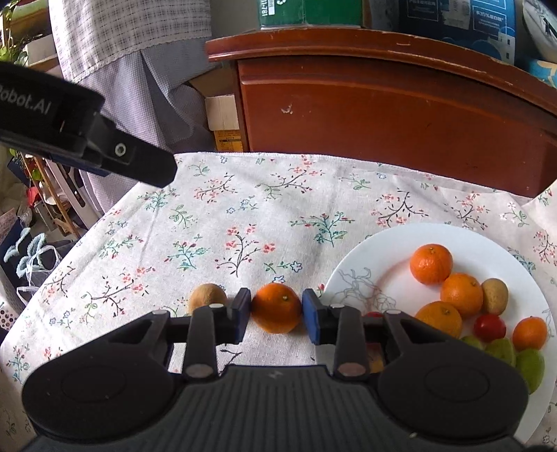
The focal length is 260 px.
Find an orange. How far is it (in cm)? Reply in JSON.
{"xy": [275, 305], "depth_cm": 15.2}
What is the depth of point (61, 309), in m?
0.180
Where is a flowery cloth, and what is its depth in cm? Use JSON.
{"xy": [236, 220], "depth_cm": 25.2}
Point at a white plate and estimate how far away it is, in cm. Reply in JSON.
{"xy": [374, 278], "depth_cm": 17.4}
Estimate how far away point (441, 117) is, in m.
0.210
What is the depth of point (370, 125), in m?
0.255
